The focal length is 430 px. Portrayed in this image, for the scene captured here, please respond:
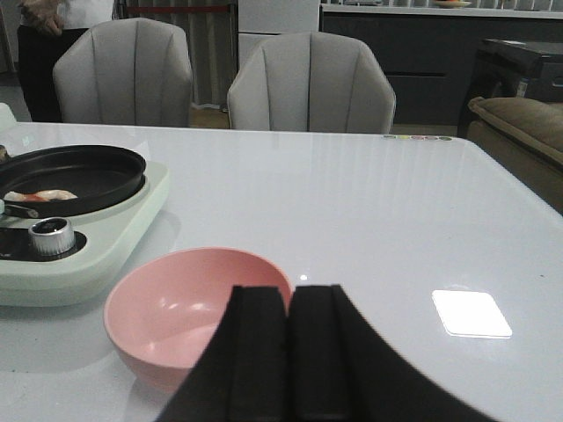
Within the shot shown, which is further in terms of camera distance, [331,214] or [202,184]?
[202,184]

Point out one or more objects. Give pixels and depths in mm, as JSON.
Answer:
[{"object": "pink bowl", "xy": [189, 309], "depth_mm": 356}]

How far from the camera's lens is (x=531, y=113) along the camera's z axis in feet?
4.516

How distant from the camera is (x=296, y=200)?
0.601 m

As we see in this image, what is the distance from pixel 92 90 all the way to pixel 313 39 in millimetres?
820

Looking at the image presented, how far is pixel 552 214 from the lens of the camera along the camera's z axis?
587mm

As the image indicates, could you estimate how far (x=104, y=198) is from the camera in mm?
437

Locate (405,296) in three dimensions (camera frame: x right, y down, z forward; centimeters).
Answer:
(12.2, 9.2, 41.8)

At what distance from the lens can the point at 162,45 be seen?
148.2 centimetres

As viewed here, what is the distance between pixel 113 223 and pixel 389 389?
15.14 inches

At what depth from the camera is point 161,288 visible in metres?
0.346

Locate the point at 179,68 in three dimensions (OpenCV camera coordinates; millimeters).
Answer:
(-334, -445, 1459)

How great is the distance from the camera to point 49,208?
41.4 centimetres

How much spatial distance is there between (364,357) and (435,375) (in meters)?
0.296

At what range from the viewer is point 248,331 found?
3.57 inches

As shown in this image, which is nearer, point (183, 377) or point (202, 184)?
point (183, 377)

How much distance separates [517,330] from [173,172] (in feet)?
1.630
